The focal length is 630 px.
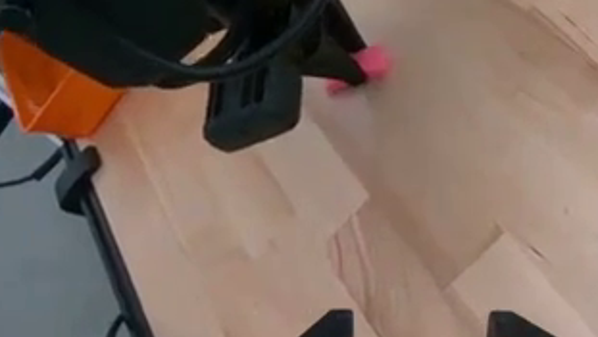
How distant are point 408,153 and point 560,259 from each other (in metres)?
0.113

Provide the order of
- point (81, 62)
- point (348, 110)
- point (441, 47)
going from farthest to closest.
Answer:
1. point (348, 110)
2. point (441, 47)
3. point (81, 62)

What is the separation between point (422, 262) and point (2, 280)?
219.4 centimetres

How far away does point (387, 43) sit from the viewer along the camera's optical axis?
41.0cm

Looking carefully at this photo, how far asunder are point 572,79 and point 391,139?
111 millimetres

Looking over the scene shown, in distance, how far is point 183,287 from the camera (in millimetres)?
458

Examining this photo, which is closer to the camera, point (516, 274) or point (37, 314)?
point (516, 274)

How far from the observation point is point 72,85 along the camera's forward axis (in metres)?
0.549

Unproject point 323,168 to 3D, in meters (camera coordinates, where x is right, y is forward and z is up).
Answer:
(0.017, 0.409, -0.001)

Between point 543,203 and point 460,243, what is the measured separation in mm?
49

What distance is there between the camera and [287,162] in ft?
1.418

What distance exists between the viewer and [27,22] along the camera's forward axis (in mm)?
230

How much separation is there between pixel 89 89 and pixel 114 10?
34.7 cm

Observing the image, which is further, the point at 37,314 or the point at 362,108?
the point at 37,314

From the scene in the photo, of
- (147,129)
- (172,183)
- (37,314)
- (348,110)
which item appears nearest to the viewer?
(348,110)

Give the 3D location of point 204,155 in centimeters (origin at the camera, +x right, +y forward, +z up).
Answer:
(-7.0, 49.0, 0.9)

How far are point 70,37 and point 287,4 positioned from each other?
12.0 cm

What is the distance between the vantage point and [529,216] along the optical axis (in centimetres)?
31.0

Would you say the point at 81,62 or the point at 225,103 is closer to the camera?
the point at 81,62

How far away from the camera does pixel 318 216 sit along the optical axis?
0.399 m

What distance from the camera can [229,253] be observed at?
439 mm

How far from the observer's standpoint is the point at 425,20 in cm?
39.5

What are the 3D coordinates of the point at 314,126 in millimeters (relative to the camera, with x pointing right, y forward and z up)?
(12, 427, 28)
